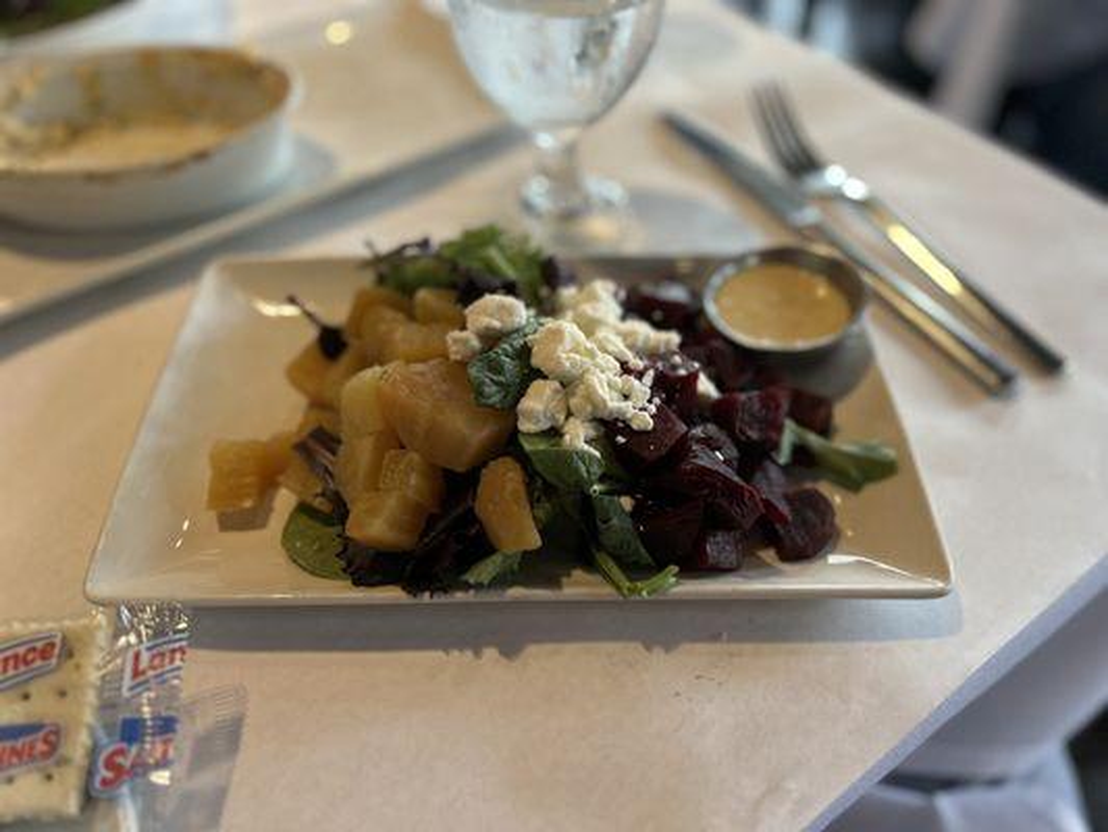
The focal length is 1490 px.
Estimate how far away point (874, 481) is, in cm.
47.4
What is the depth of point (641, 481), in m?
0.446
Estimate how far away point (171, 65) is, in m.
0.660
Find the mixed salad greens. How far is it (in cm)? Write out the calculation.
Location: (539, 431)
Edges: (221, 444), (894, 456)
Span in pixels = √((894 − 221)² + (456 − 444)²) = 673 px
True span ≈ 20.3 cm
Distance from the camera = focal length × true span / span in pixels = 1490 × 20.3 / 673 = 44.9 cm
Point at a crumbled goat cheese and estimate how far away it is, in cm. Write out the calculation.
Location: (595, 362)
Edges: (595, 281), (597, 433)
Span in pixels = √((597 − 595)² + (433 − 281)²) = 152 px
True span ≈ 4.6 cm
Distance from the camera = focal length × true span / span in pixels = 1490 × 4.6 / 152 = 45.1 cm
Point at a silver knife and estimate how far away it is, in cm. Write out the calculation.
Location: (869, 267)
Edges: (666, 113), (1011, 387)
Span in pixels = √((1011 − 666)² + (387 − 113)²) = 441 px
True span ≈ 17.0 cm
Distance from the camera = focal length × true span / span in pixels = 1490 × 17.0 / 441 = 57.4 cm
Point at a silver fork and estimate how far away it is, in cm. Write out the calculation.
Location: (884, 221)
Edges: (755, 105), (1059, 371)
Span in pixels = √((1059 − 755)² + (371 − 105)²) = 404 px
True span ≈ 17.3 cm
Distance from the camera = focal length × true span / span in pixels = 1490 × 17.3 / 404 = 63.8 cm
